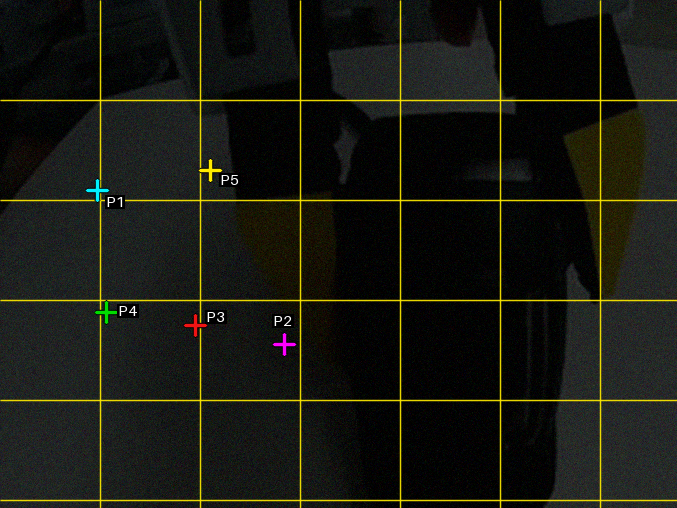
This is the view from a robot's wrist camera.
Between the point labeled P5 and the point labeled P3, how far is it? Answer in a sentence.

As the crow flies, the point labeled P3 to the point labeled P5 is 11.5 cm.

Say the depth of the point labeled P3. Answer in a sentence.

The range from the camera to the point labeled P3 is 19.7 cm.

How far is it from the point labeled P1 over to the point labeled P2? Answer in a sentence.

The Euclidean distance from the point labeled P1 to the point labeled P2 measures 18.8 cm.

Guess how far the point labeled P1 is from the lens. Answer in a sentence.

The z-distance from the camera to the point labeled P1 is 29.8 cm.

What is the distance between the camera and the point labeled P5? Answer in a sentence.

The depth of the point labeled P5 is 28.5 cm.

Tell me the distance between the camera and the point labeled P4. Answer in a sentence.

From the viewpoint of this photo, the point labeled P4 is 21.3 cm away.

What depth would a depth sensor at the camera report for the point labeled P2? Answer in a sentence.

The depth of the point labeled P2 is 18.2 cm.

